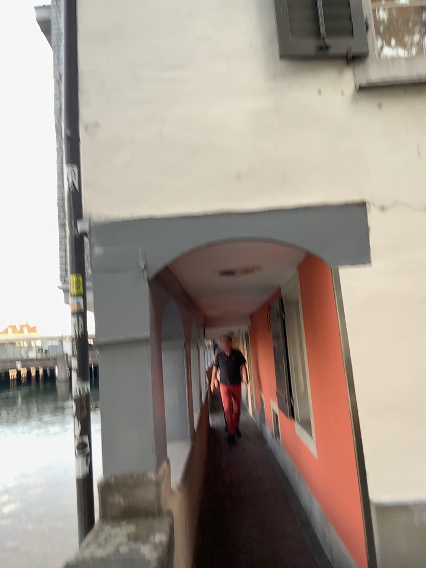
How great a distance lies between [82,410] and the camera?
9.03 ft

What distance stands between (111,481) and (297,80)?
8.45 feet

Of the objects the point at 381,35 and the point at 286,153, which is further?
the point at 381,35

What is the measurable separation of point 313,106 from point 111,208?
136 centimetres

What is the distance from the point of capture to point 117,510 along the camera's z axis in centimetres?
250

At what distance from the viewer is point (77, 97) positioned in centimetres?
292

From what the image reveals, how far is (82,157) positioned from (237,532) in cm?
321

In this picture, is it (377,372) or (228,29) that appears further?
(228,29)

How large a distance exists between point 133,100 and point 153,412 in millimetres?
1878

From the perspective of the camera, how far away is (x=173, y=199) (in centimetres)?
282

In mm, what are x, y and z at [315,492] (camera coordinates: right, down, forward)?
(766, 1591, 3586)

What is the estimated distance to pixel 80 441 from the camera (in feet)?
8.99

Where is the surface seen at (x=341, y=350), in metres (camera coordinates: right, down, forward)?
(0.76, 0.40, 2.81)

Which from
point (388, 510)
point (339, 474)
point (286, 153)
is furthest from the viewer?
point (339, 474)

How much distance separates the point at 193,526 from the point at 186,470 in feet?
1.38

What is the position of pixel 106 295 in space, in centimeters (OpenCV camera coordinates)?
(-63, 7, 276)

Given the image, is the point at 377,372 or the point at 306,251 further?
the point at 306,251

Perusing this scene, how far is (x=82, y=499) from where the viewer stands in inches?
106

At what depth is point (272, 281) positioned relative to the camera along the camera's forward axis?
15.8ft

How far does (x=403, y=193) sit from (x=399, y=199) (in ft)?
0.16

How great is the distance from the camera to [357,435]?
8.52 ft

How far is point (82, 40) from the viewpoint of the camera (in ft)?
9.70

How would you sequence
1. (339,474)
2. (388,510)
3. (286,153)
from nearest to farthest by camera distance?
(388,510), (286,153), (339,474)
